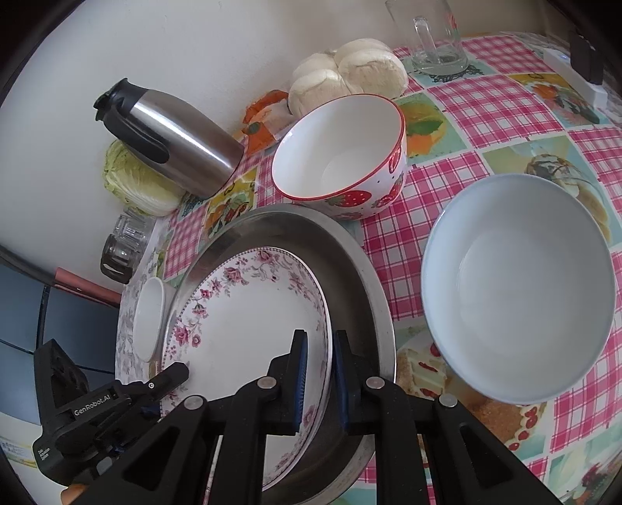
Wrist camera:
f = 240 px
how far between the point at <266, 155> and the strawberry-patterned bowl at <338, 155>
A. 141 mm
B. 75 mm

A

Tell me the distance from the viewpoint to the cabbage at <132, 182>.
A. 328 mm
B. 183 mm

A

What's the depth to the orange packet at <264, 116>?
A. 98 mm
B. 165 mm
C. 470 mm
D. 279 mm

D

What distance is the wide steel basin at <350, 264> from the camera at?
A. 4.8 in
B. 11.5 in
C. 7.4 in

A

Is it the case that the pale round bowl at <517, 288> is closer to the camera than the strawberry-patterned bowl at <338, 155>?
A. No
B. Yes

B

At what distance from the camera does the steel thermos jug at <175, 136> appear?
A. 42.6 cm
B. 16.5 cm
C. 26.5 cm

C

